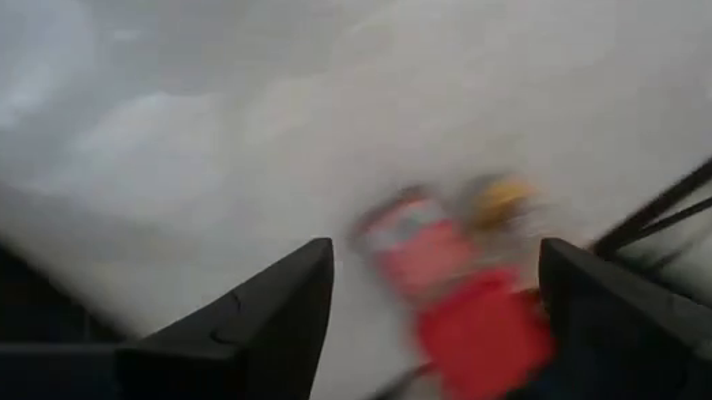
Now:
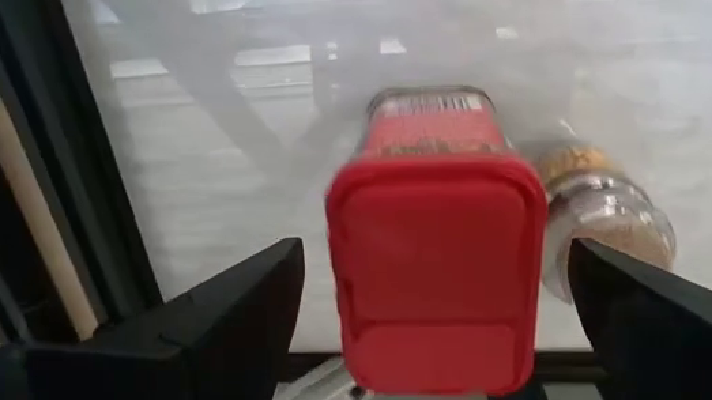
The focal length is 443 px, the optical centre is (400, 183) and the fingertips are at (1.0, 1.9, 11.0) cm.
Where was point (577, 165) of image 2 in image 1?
[503, 199]
